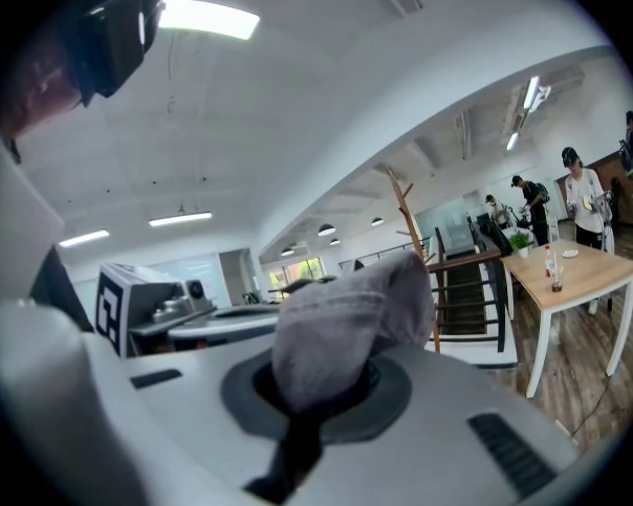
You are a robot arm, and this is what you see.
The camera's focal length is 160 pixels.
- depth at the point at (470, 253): 4.48 m
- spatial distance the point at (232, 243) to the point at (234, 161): 2.16 m
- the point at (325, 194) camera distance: 2.02 m
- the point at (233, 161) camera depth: 2.79 m
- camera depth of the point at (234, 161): 2.79 m
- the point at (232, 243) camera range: 4.08 m
